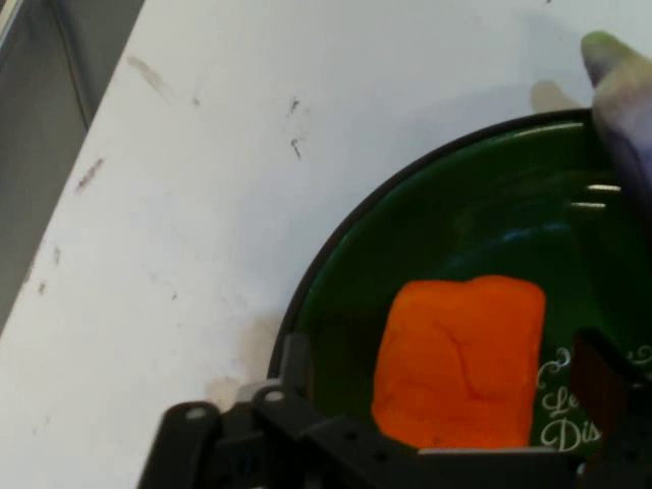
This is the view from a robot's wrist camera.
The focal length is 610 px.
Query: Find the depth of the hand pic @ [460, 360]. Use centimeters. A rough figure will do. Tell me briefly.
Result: Seen from the camera, the hand pic @ [460, 360] lies at a depth of 18 cm.
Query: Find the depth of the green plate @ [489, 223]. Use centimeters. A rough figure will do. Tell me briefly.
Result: Seen from the camera, the green plate @ [489, 223] lies at a depth of 24 cm.
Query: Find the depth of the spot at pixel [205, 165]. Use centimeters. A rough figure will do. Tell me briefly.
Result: Seen from the camera, the spot at pixel [205, 165] lies at a depth of 27 cm.
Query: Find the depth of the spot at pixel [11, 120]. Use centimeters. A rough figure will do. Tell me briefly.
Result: Seen from the camera, the spot at pixel [11, 120] lies at a depth of 50 cm.
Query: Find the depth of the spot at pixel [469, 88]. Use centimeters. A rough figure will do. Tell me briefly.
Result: Seen from the camera, the spot at pixel [469, 88] lies at a depth of 26 cm.
